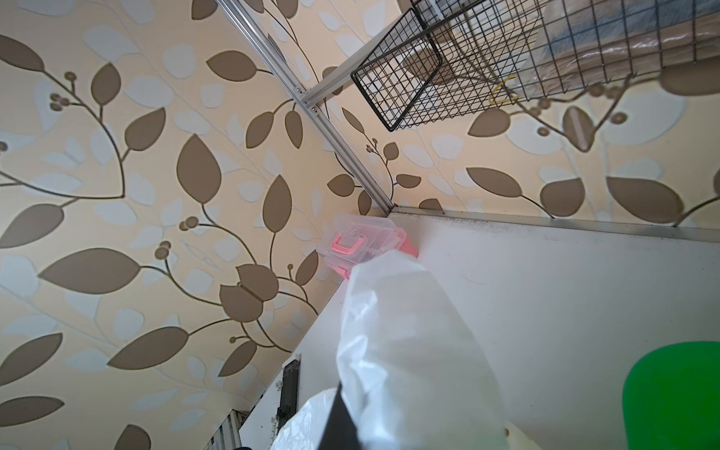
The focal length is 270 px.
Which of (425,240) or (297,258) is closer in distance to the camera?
(425,240)

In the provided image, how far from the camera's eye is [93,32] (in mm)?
549

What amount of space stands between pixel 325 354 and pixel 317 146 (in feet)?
1.79

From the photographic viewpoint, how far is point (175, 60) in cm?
62.5

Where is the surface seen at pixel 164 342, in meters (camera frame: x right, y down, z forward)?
(-0.481, 0.268, 0.672)

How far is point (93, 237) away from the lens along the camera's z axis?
0.58 metres

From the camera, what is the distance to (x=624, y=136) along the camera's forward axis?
357 mm

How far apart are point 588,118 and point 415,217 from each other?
0.47 metres

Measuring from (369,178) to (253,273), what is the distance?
44.3 cm

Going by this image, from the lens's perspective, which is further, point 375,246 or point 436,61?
point 375,246

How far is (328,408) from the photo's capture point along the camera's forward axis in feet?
0.45

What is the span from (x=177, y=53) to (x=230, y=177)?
0.29 metres

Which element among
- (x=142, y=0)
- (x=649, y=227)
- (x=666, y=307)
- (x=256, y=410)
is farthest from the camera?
(x=256, y=410)

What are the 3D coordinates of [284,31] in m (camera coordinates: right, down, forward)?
(-0.179, -0.426, 0.630)

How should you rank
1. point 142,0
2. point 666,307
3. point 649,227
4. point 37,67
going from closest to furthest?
point 666,307 → point 649,227 → point 37,67 → point 142,0

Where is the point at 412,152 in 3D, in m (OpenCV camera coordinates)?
(0.126, -0.162, 0.646)

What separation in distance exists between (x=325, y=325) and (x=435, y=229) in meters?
0.38

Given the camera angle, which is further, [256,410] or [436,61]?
[256,410]

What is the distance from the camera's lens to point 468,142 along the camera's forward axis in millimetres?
517

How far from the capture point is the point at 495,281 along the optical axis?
512 mm

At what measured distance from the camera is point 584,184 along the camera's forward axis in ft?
1.42

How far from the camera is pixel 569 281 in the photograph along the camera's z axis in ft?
1.42

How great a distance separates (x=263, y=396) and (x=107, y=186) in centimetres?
64.2
